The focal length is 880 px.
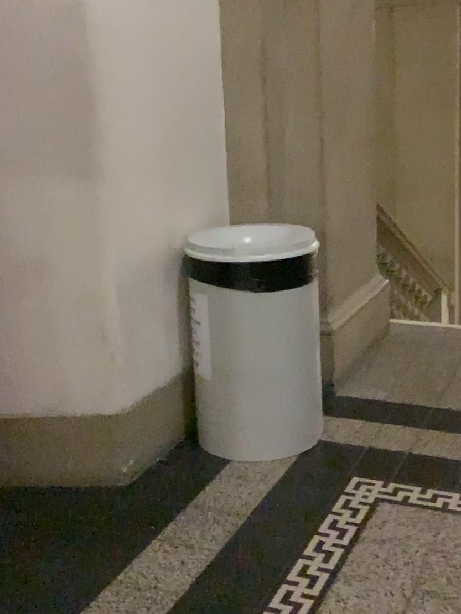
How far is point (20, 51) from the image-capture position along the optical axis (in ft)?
8.41

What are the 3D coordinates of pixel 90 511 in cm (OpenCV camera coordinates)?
(-41, 61, 274)

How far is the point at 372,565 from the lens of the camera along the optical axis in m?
2.34

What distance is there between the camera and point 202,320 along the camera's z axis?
9.80 ft

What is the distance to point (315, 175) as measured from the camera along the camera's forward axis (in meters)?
3.41

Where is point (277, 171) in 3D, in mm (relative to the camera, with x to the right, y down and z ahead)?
(179, -519, 3330)

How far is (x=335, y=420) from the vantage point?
3.27m

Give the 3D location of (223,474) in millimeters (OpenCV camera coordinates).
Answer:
(-20, 536, 2912)

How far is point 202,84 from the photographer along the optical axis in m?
3.13

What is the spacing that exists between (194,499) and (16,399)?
653mm

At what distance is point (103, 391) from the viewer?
2839 millimetres

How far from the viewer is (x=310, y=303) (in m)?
2.99

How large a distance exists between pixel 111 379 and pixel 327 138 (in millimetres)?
1321

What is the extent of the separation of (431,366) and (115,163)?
1.76m

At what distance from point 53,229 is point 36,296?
22cm

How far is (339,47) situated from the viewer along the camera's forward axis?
136 inches
